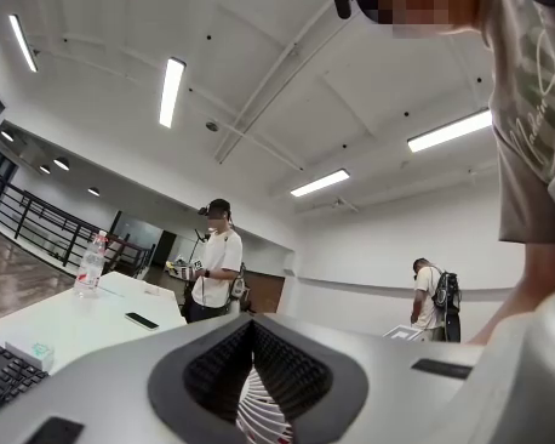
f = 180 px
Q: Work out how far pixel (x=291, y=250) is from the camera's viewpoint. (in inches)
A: 187.5 inches.
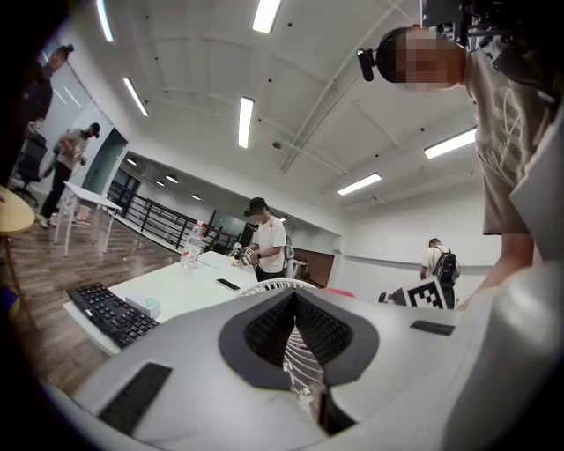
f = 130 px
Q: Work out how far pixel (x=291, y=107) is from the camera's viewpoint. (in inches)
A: 82.6 inches.
